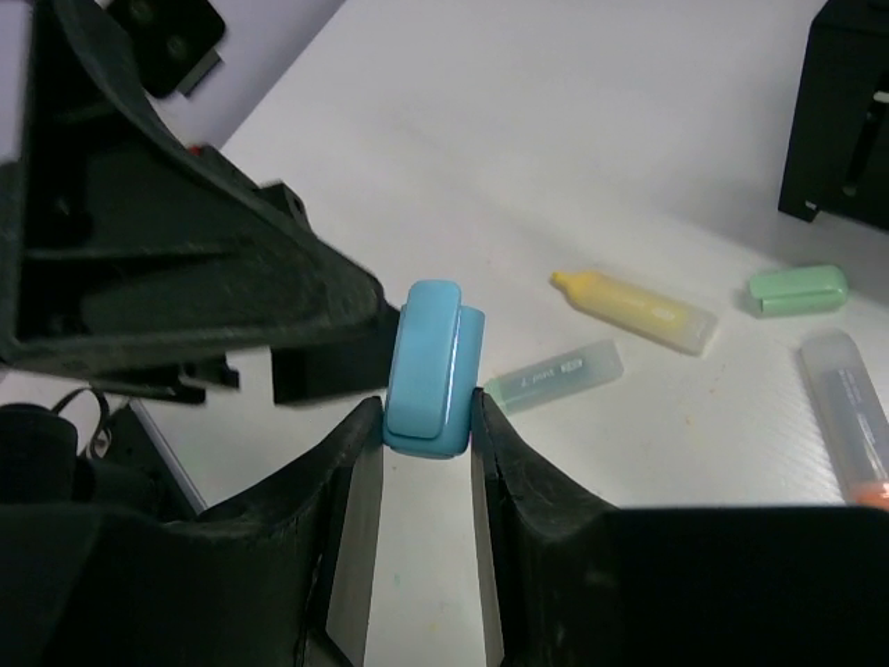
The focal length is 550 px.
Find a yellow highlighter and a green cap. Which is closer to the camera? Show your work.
Yellow highlighter: at (646, 313), depth: about 31.3 cm
Green cap: at (813, 288), depth: about 27.8 cm
Comparison: 27.8 < 31.3
Answer: green cap
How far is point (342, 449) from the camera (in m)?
0.103
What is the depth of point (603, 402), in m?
0.315
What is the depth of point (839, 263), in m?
0.290
